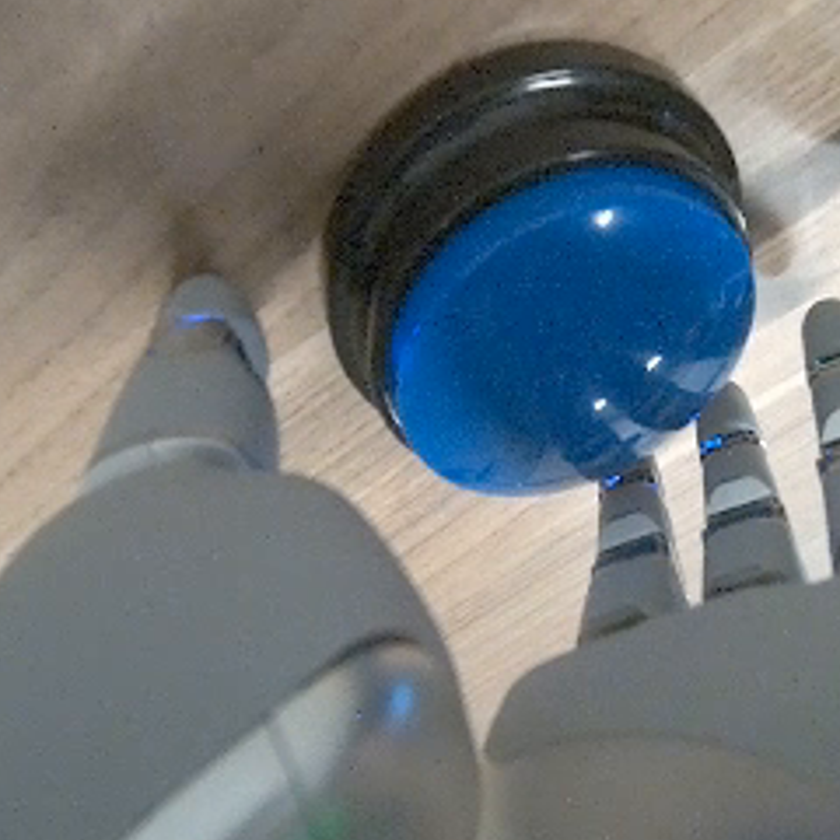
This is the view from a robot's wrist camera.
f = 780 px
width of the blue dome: 6.8 cm
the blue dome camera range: 13.5 cm
